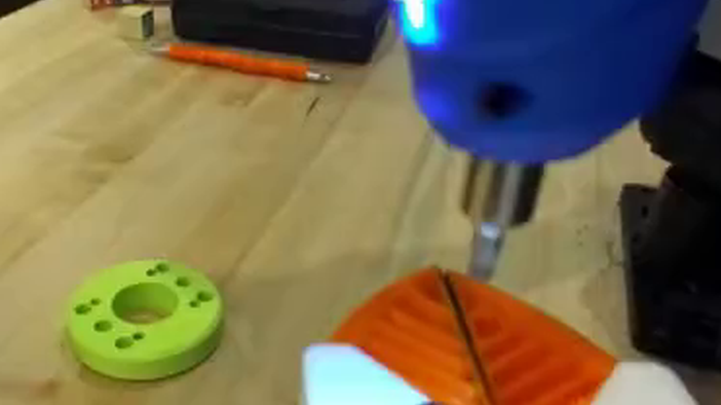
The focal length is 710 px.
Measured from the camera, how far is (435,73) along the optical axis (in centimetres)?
9.6

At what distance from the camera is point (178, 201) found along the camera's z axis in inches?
20.40

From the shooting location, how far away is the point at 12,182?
0.517m

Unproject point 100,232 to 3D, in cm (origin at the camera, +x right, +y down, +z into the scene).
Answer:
(-18.0, 2.0, 47.4)

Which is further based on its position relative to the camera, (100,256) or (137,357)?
(100,256)

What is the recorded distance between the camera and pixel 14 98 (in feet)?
2.097

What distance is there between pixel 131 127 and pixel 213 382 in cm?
31.7

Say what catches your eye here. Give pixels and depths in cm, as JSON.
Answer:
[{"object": "green disc", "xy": [145, 318], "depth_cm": 40.0}, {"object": "screwdriver", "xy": [532, 12], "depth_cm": 8.6}]

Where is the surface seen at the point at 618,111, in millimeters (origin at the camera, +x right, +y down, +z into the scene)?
(32, -11, 96)

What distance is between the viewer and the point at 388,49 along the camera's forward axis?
84.3cm

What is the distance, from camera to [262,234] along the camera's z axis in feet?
1.625

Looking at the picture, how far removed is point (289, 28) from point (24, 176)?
355mm

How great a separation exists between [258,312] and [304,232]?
93 millimetres

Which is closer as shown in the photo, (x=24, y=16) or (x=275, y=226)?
(x=275, y=226)

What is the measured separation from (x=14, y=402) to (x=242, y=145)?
12.45 inches

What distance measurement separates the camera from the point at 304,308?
432 mm

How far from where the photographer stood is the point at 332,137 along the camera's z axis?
63.6 cm

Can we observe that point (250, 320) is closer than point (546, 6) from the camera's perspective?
No
